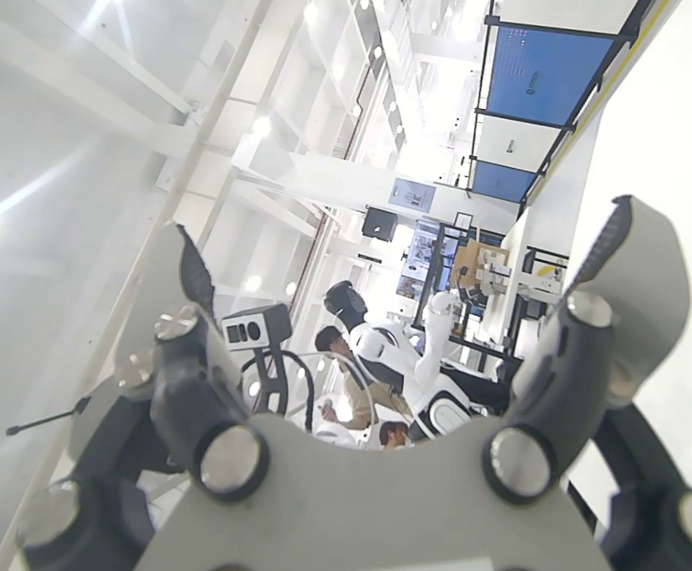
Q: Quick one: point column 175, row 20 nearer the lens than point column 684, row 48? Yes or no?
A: No.
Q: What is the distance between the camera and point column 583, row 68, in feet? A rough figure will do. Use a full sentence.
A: From the lens, point column 583, row 68 is about 8 feet away.
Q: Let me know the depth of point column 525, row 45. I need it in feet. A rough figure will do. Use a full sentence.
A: Seen from the camera, point column 525, row 45 lies at a depth of 8 feet.
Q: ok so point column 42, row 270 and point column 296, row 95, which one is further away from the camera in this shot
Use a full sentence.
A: Between point column 42, row 270 and point column 296, row 95, the object deeper in the scene is point column 296, row 95.
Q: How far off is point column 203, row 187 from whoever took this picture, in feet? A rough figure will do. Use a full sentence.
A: The z-distance from the camera to point column 203, row 187 is 22 feet.
